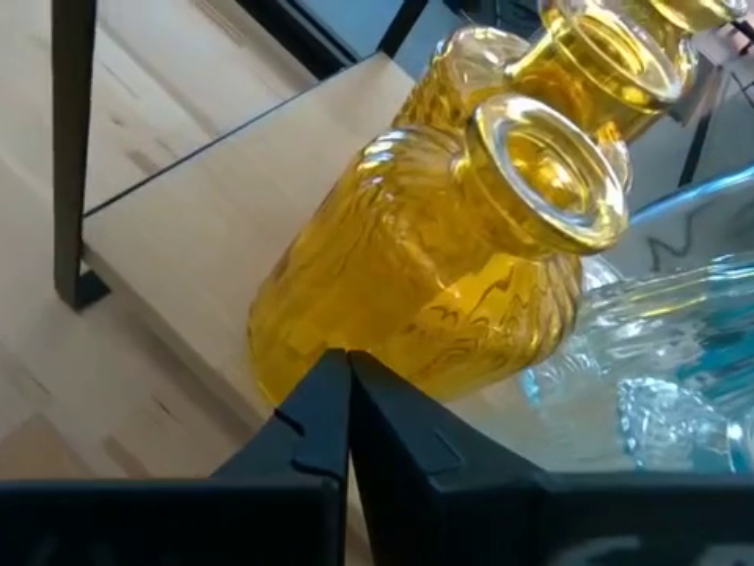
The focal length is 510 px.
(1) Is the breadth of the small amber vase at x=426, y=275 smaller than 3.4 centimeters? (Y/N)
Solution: N
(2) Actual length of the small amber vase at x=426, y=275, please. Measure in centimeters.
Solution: 10 centimeters
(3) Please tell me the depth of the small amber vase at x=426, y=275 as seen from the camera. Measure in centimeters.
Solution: 11 centimeters
